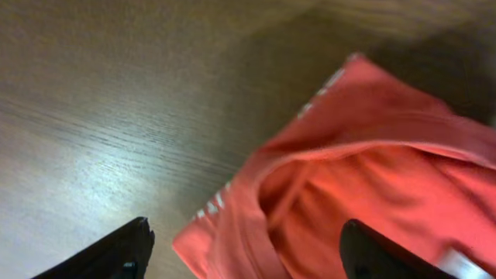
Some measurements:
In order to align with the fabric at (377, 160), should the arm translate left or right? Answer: right
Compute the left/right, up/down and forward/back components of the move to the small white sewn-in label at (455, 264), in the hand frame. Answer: 11.5 cm right, then 4.9 cm down, then 2.5 cm forward
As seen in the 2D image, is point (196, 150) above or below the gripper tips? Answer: above
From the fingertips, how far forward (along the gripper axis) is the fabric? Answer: 4.7 cm
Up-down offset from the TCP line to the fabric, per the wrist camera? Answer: 0.4 cm up
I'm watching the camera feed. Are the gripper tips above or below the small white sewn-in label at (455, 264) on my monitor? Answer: above
